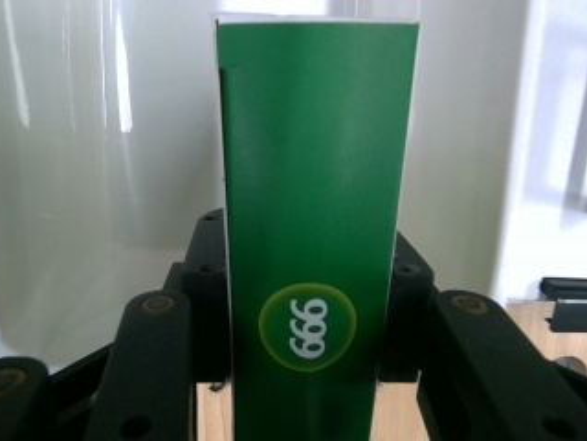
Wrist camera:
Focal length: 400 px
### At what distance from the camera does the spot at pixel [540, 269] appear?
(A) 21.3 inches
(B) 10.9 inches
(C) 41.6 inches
B

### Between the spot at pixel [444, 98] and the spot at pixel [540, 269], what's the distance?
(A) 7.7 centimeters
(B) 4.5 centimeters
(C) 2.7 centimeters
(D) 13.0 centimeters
D

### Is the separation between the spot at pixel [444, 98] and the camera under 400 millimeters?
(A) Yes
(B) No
A

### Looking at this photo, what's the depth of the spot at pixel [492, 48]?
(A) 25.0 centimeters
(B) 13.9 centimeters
A

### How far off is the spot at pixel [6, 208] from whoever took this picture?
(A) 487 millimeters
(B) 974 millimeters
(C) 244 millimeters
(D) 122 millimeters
D

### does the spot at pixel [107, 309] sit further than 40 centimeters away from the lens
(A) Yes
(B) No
B

